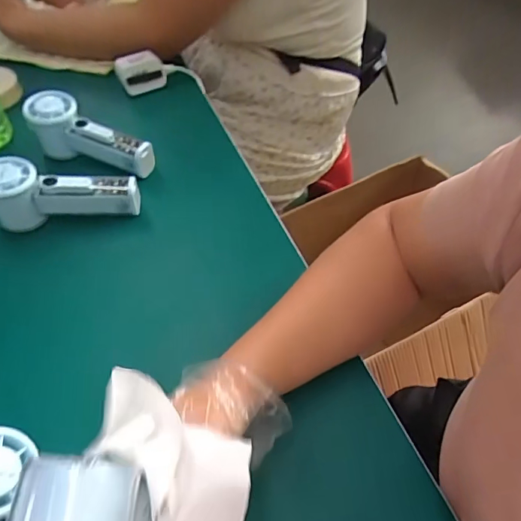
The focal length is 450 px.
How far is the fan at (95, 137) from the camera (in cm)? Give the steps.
Edges: (23, 101), (149, 176)
Real span ~ 17.7 cm
Apparent span = sqrt((149 - 23)**2 + (176 - 101)**2) = 147 px
Distance = focal length * real span / apparent span = 450 * 17.7 / 147 = 54.2 cm
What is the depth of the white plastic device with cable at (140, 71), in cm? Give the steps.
Edges: (119, 79), (164, 65)
Real span ~ 6.8 cm
Apparent span = sqrt((164 - 119)**2 + (79 - 65)**2) = 47 px
Distance = focal length * real span / apparent span = 450 * 6.8 / 47 = 65.1 cm
